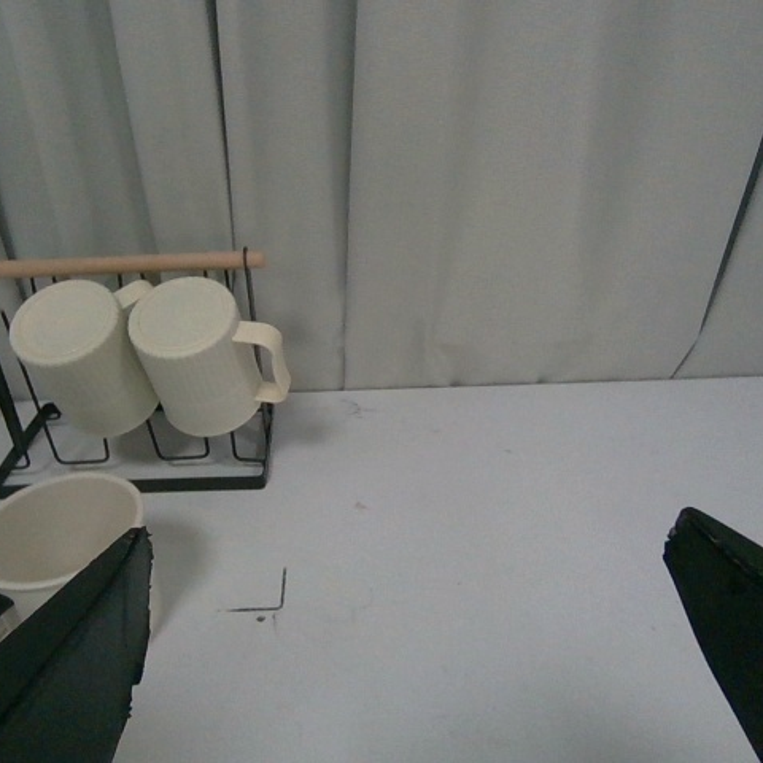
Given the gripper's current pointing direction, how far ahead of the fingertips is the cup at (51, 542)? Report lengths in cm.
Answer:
Looking down the gripper's axis, the fingertips are behind the cup at (51, 542) by 21.8cm.
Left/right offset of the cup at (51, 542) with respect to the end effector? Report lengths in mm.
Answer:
Measured sideways from the fingers, the position of the cup at (51, 542) is 186mm to the left.
